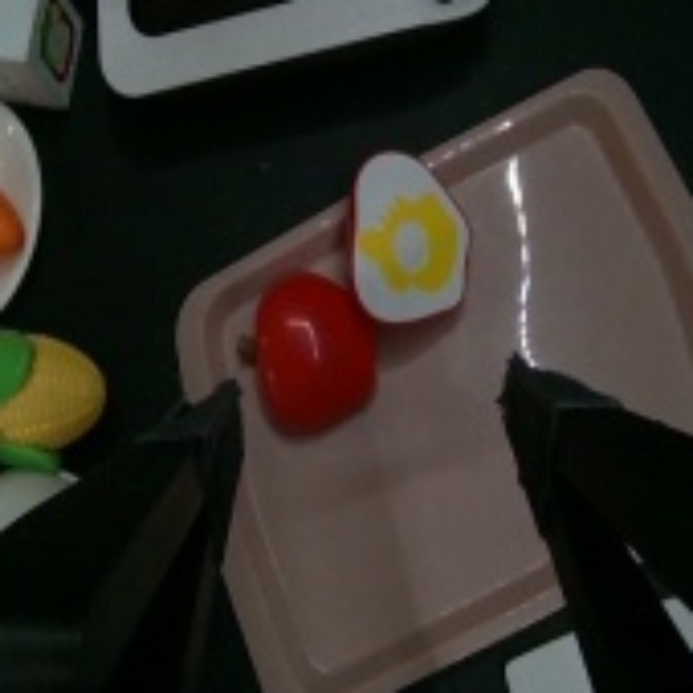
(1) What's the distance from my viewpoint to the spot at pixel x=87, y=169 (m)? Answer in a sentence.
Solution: The camera is 0.327 meters from the spot at pixel x=87, y=169.
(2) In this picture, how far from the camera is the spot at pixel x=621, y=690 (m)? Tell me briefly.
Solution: Estimated at 0.104 meters.
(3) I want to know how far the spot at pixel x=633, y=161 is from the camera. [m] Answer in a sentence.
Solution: I'd estimate 0.288 meters.
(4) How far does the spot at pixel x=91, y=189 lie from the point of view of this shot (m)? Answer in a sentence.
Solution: The camera is 0.325 meters from the spot at pixel x=91, y=189.
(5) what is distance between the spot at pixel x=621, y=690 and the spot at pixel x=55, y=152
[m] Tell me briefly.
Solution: Looks like 0.322 meters.
